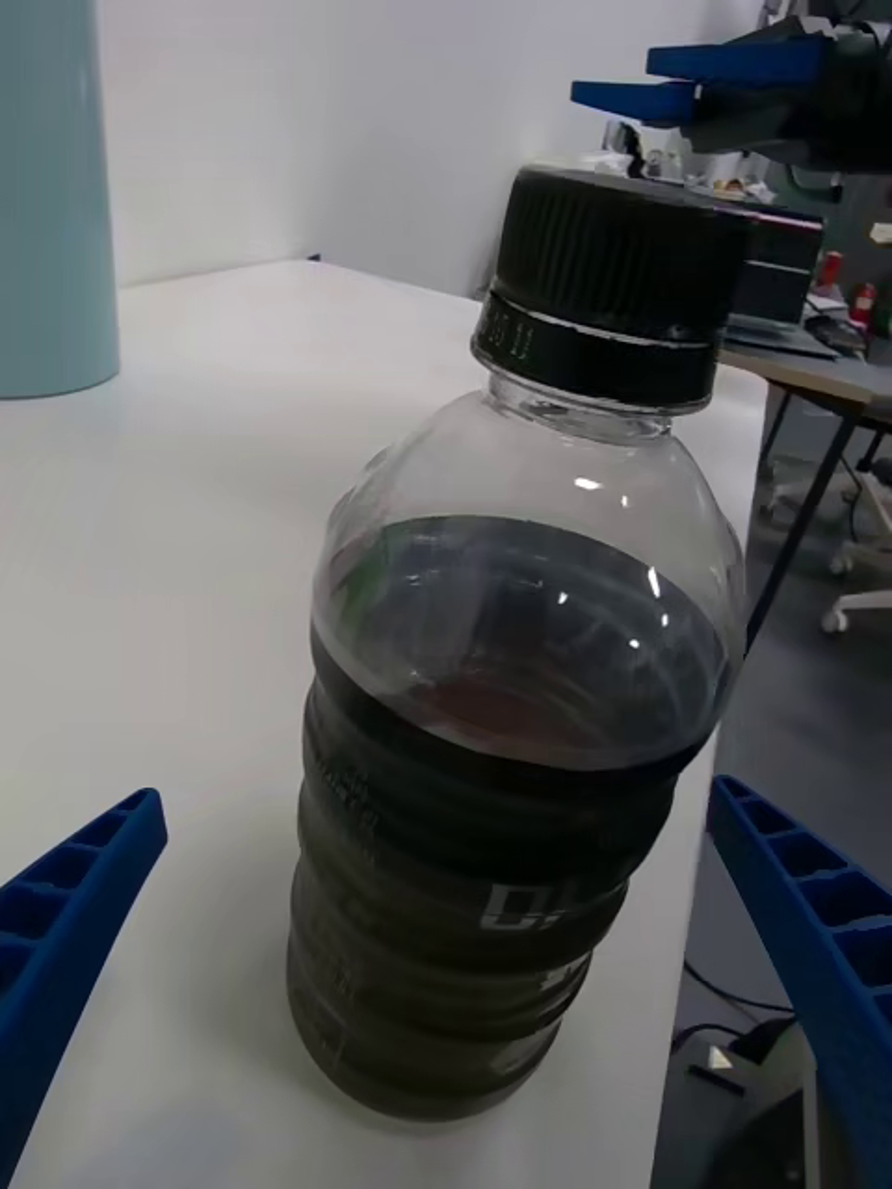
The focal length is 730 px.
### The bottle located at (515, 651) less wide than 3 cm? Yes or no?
no

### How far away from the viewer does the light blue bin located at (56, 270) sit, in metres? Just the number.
0.435

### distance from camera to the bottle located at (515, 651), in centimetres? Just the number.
9.3

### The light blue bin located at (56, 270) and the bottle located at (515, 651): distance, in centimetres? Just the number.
46.7

